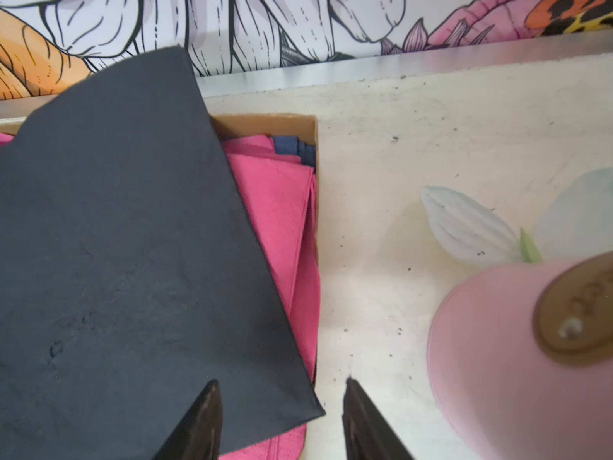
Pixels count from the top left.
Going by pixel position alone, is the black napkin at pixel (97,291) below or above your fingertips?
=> The black napkin at pixel (97,291) appears above the fingertips in the image.
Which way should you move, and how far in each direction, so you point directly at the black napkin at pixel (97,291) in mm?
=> 100 mm to the left and 5 mm up should do it.
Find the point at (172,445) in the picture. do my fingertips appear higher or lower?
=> The fingertips are higher in the picture.
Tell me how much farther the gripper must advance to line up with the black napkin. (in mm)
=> Approx. 49 mm.
